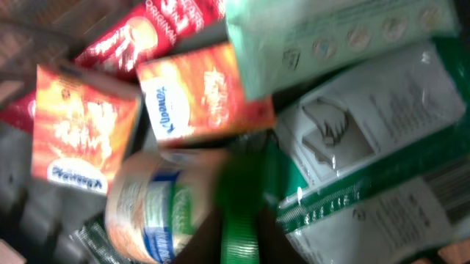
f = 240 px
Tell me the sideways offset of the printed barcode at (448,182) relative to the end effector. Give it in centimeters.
12.8 cm right.
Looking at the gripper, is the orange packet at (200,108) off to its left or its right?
Left.
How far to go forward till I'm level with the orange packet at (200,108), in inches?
2.2 in.
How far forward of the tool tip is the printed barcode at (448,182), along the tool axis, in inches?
1.8 in.
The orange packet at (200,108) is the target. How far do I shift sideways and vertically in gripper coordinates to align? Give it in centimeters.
2.0 cm left / 2.5 cm up.
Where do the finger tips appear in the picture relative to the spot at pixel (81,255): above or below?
Above.
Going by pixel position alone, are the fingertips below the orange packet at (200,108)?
Yes.
